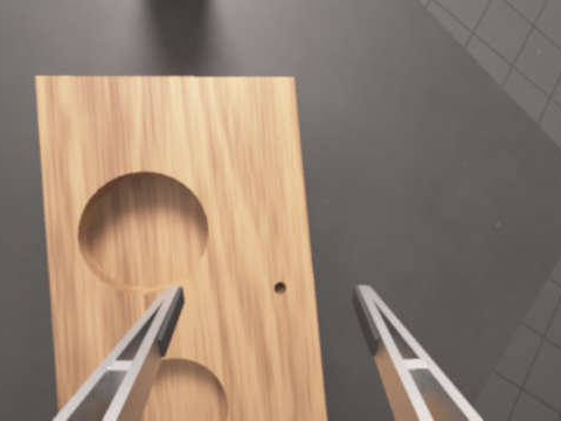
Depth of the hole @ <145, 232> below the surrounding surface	1.4 centimetres
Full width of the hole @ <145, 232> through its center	5.1 centimetres
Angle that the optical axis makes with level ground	77°
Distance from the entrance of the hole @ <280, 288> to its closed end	1.0 centimetres
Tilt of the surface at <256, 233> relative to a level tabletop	0°
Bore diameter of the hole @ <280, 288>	0.6 centimetres
